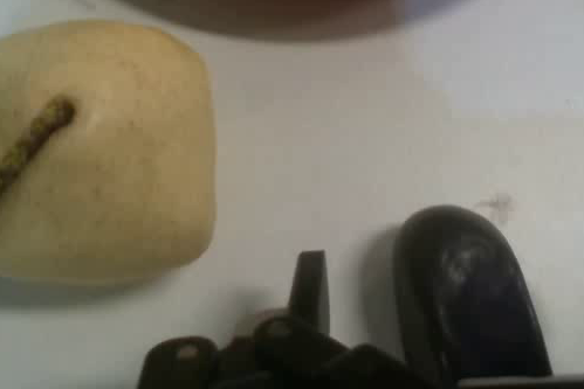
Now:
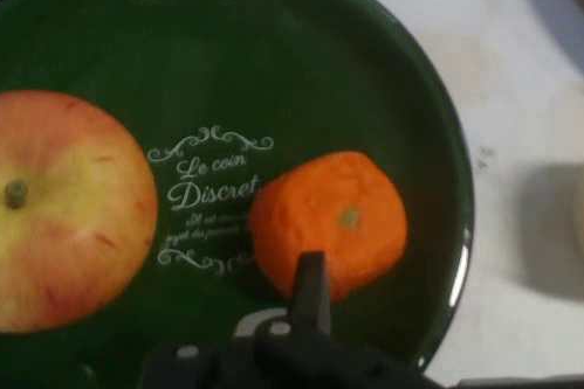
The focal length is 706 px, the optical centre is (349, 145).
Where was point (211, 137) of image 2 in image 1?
out of view
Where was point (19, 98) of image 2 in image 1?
out of view
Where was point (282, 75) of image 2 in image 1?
out of view
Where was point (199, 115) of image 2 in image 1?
out of view
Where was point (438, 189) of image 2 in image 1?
out of view
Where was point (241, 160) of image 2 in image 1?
out of view
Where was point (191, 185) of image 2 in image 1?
out of view
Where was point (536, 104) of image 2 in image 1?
out of view
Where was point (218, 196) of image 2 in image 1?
out of view
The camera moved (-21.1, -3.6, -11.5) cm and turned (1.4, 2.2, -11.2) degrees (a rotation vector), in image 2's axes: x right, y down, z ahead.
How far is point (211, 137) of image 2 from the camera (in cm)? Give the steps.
Same point in image 1: out of view, so can't triangulate
Depth: about 31.2 cm
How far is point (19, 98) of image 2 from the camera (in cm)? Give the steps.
Same point in image 1: out of view, so can't triangulate
Depth: about 23.6 cm
